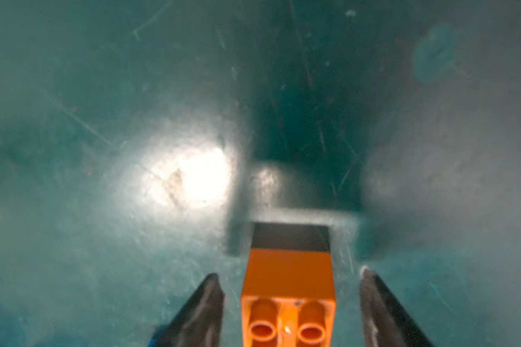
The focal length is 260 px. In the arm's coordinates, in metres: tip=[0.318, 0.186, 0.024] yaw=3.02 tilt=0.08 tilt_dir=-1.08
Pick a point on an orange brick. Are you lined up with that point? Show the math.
Orange brick: pixel (286, 287)
Where the gripper would land: (281, 291)
Error right in the picture ≈ 0.002 m
Error up in the picture ≈ 0.007 m
Picture right, in the arm's axes = (cos(yaw), sin(yaw)) = (cos(3.02), sin(3.02)) = (-0.993, 0.121)
Picture up, in the arm's axes = (-sin(yaw), cos(yaw)) = (-0.121, -0.993)
Move = error right * picture right + error up * picture up = 0.002 * (-0.993, 0.121) + 0.007 * (-0.121, -0.993) = (-0.003, -0.007) m
Goal = tip + move = (0.318, 0.186) + (-0.003, -0.007) = (0.315, 0.179) m
Length of the move = sqrt((-0.003)^2 + (-0.007)^2) = 0.008 m
Lined up (within 0.02 m)? 0.008 < 0.02, so yes
